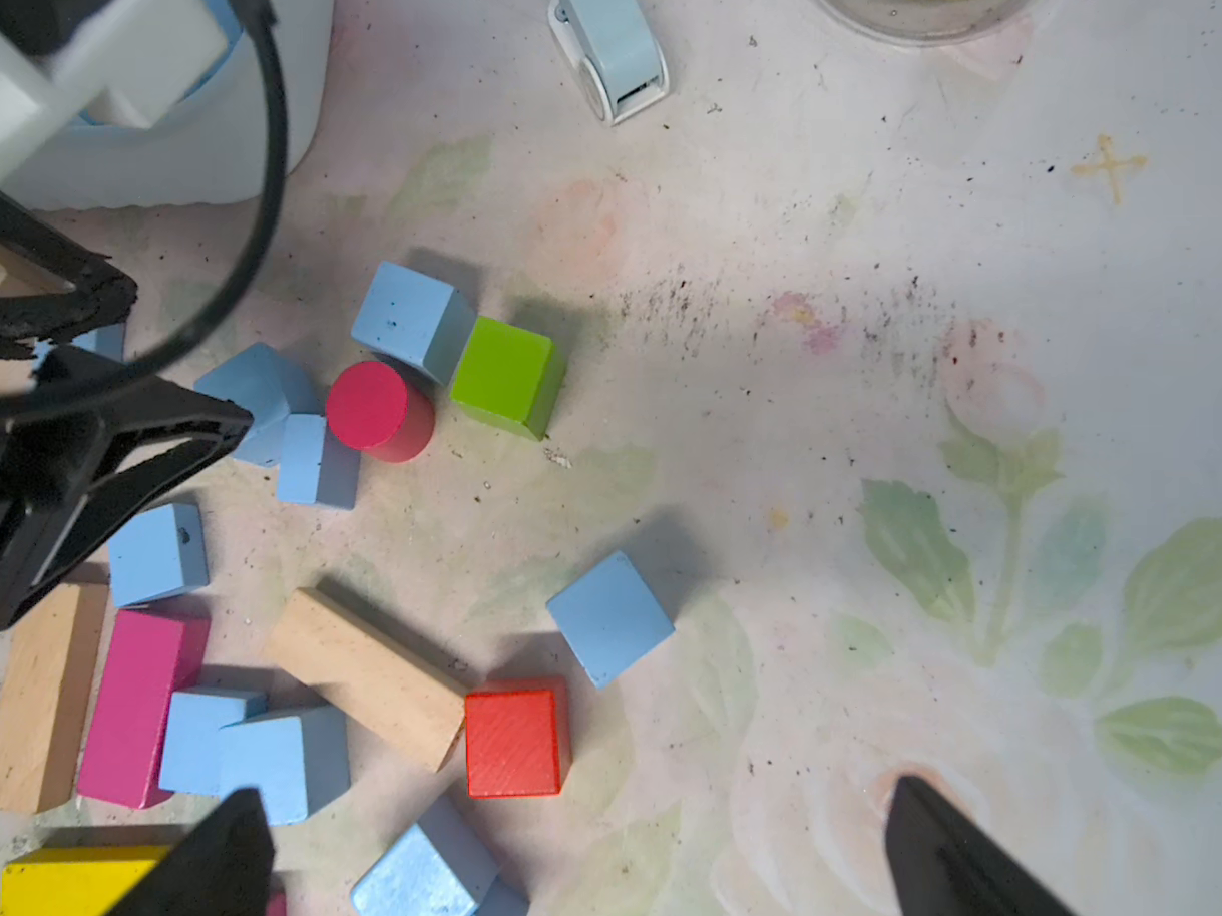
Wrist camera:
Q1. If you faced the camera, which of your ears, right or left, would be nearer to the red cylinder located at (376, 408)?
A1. right

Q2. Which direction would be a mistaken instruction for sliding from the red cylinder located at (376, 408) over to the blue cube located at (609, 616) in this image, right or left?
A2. left

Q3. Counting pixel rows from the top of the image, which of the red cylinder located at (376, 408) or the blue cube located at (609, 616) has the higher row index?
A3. the blue cube

